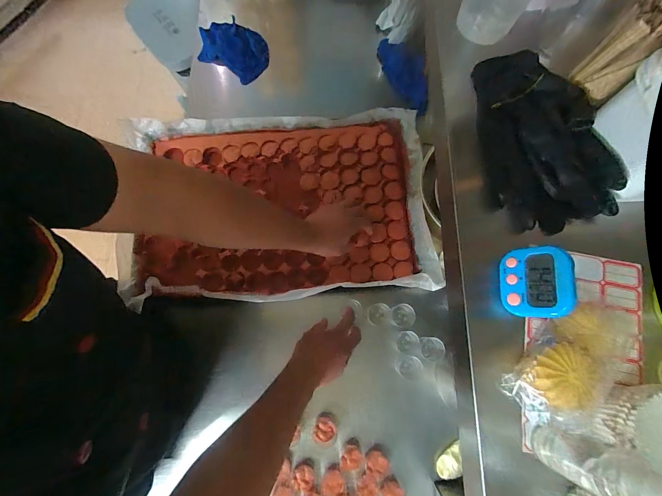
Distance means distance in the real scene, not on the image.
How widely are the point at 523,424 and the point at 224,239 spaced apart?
39.6cm

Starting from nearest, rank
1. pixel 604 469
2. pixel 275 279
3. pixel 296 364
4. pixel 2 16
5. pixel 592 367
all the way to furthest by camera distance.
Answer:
pixel 604 469
pixel 592 367
pixel 296 364
pixel 275 279
pixel 2 16

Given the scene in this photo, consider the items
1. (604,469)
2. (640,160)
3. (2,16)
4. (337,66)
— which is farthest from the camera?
(2,16)

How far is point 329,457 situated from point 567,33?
762mm

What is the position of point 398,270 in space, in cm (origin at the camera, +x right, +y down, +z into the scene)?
(13.8, 4.7, 62.4)

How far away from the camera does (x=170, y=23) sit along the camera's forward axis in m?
1.156

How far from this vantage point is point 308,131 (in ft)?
2.289

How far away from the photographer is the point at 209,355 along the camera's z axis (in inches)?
23.83

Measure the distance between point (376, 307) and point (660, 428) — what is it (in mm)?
425

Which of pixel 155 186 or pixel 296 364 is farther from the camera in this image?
pixel 296 364

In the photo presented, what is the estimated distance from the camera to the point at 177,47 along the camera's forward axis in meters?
1.168

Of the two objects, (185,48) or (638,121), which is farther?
(185,48)

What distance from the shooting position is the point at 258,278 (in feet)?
2.055

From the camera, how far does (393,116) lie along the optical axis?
70.4 centimetres

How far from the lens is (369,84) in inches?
45.29

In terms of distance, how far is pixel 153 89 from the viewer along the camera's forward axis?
1811mm

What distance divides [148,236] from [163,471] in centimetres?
44.9

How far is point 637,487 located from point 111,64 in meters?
2.516

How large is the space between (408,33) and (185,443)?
1.031 metres

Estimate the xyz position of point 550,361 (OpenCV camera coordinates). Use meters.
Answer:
(0.202, 0.104, 0.280)

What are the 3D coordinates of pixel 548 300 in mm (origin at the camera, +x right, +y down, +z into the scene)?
(203, 49, 284)

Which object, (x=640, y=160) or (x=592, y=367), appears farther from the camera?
(x=640, y=160)

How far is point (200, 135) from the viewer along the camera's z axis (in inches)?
27.50
